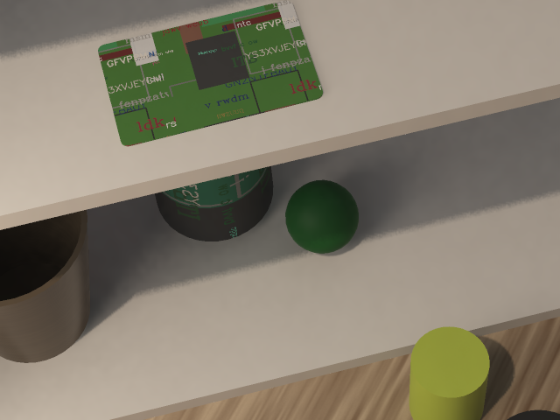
Prompt: the card at (208, 73) vs the ball at (322, 216), which is further away
(A) the card
(B) the ball
Response: B

Prompt: So how far away from us is the spot at (442, 216) in this picture?
(A) 1213 mm
(B) 837 mm
Response: B

Prompt: How far does the camera sit from the spot at (354, 152)?
(A) 4067 mm
(B) 1873 mm
(C) 863 mm
Response: C

Prompt: How far into the scene is the spot at (187, 264), counting from the camera?
(A) 831 mm
(B) 1448 mm
Response: A

Prompt: Distance from the cylinder at (448, 375) to the card at (208, 73)?
(A) 209 mm
(B) 117 mm
Response: A

Prompt: Estimate how far from the lens the spot at (142, 339) is.
(A) 808 mm
(B) 296 mm
(C) 489 mm
Response: A

